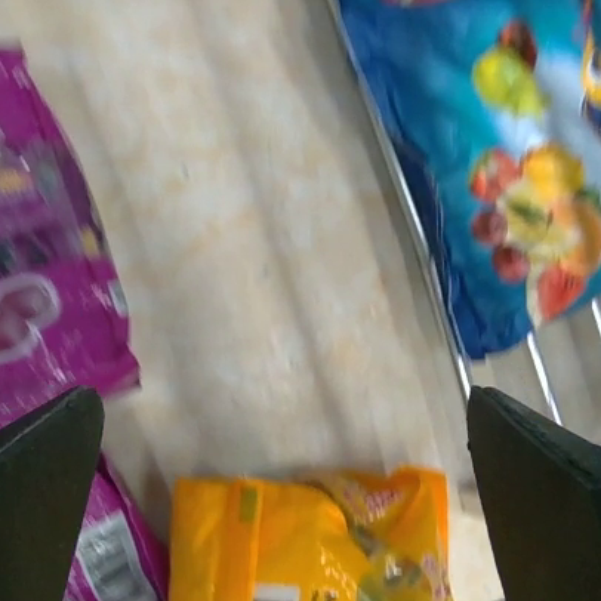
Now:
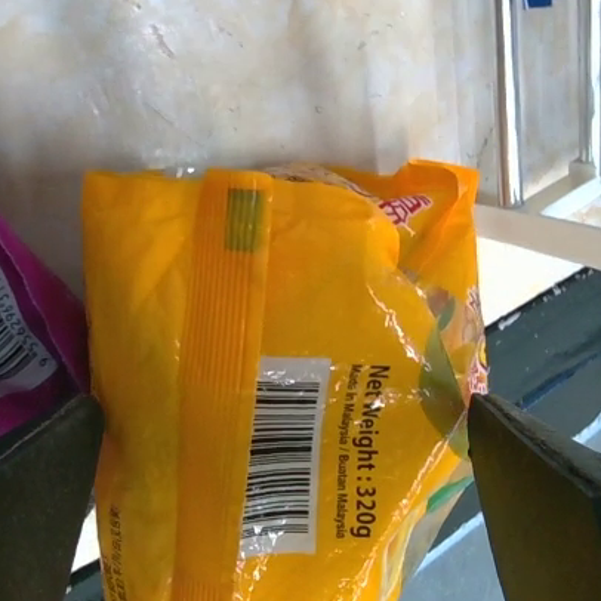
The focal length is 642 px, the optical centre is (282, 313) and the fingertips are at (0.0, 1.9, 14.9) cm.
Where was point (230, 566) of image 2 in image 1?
out of view
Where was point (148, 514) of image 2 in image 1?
out of view
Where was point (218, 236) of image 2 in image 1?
[236, 514]
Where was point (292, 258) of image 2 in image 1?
[276, 527]
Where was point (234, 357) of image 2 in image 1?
[240, 583]
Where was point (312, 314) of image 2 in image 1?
[287, 560]
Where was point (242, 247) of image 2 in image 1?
[247, 520]
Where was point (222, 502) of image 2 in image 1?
out of view
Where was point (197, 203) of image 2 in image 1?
[226, 496]
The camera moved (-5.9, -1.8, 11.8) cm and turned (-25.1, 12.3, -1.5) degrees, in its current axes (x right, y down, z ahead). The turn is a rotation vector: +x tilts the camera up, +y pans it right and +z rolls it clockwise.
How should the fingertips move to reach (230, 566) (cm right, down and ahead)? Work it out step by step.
Same point in image 1: out of view, so can't triangulate
Depth by eye: about 14.4 cm
Right of the camera = (x - centre x) * depth / focal length = (230 - 282) * 14.4 / 642 = -1.2 cm
Down from the camera = (y - centre y) * depth / focal length = (566 - 313) * 14.4 / 642 = 5.7 cm
From the fingertips = (right, down, depth) - fingertips = (-1.2, 5.7, 14.4) - (0.0, 1.9, 14.9) = (-1.2, 3.8, -0.5) cm
Would closing now pinch that exact spot? no
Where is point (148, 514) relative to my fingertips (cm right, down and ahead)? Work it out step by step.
Same point in image 1: out of view, so can't triangulate
Depth by eye: about 14.5 cm
Right of the camera = (x - centre x) * depth / focal length = (148 - 282) * 14.5 / 642 = -3.0 cm
Down from the camera = (y - centre y) * depth / focal length = (514 - 313) * 14.5 / 642 = 4.5 cm
From the fingertips = (right, down, depth) - fingertips = (-3.0, 4.5, 14.5) - (0.0, 1.9, 14.9) = (-3.0, 2.6, -0.4) cm
Would closing now pinch that exact spot? maybe
